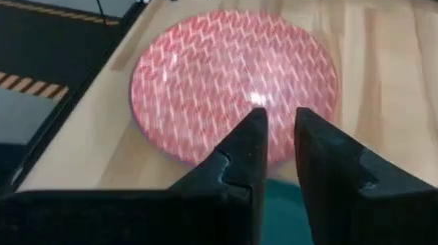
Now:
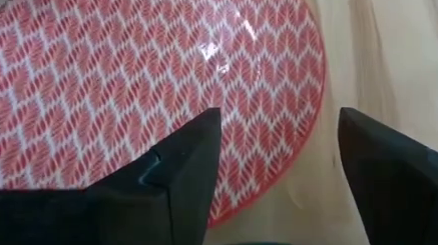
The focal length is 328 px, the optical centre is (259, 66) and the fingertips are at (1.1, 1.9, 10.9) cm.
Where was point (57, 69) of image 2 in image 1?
[179, 76]
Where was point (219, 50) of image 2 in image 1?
[274, 82]
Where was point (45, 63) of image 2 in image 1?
[173, 71]
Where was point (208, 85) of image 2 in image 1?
[264, 100]
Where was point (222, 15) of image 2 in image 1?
[278, 62]
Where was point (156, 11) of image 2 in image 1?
[239, 53]
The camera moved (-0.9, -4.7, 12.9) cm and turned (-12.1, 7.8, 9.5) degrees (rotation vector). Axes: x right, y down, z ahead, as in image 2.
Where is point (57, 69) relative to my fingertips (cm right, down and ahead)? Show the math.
In image 1: (179, 76)
Lens distortion: small
With the camera's turn undone = (179, 76) rotated by (12.1, -7.8, -9.5) degrees = (126, 23)
Shift in x = 126 − 57 = 69 px
Pixels from centre = 126 − 259 = -133 px
Depth = (focal length × move right − pixels from centre × move ahead) / shift = (328 × (-0.9) − (-133) × 12.9) / 69 = (-295.2 − (-1715.7)) / 69 = 1420.5 / 69 = 20.6 cm
Right of the camera ≈ -12.9 cm
Down from the camera ≈ 0.2 cm
Offset = (right, down, depth) − fingertips = (-12.9, 0.2, 20.6) − (1.1, 1.9, 10.9) = (-14.0, -1.7, 9.7) cm
Between the fingers? no
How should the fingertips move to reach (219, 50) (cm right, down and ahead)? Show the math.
In image 1: (274, 82)
Lens distortion: small
With the camera's turn undone = (274, 82) rotated by (12.1, -7.8, -9.5) degrees = (226, 13)
Shift in y = 13 − 50 = -37 px
Pixels from centre = 13 − 66 = -53 px
Depth = (focal length × move down − pixels from centre × move ahead) / shift = (328 × (-4.7) − (-53) × 12.9) / (-37) = (-1541.6 − (-683.7)) / (-37) = -857.9 / (-37) = 23.2 cm
Right of the camera = (x − centre x) × depth / focal length = (219 − 259) × 23.2 / 328 = -2.8 cm
Down from the camera = (y − centre y) × depth / focal length = (50 − 66) × 23.2 / 328 = -1.1 cm
Offset = (right, down, depth) − fingertips = (-2.8, -1.1, 23.2) − (1.1, 1.9, 10.9) = (-3.9, -3.0, 12.3) cm
Between the fingers? no
